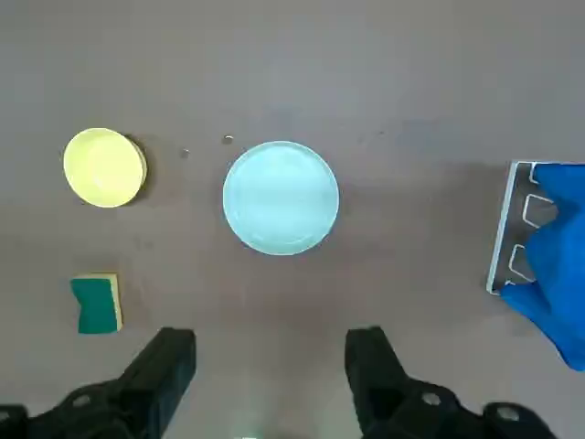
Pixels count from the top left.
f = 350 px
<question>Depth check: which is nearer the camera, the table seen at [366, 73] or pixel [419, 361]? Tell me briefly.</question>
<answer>It looks like the table seen at [366, 73] is nearer.</answer>
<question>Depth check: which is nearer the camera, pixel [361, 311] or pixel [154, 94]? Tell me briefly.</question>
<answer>It looks like pixel [154, 94] is nearer.</answer>
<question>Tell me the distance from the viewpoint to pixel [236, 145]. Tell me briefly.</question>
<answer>Approximately 55.8 centimeters.</answer>
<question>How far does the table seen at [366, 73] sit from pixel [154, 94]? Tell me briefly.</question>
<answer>About 32.6 centimeters, straight-line.</answer>
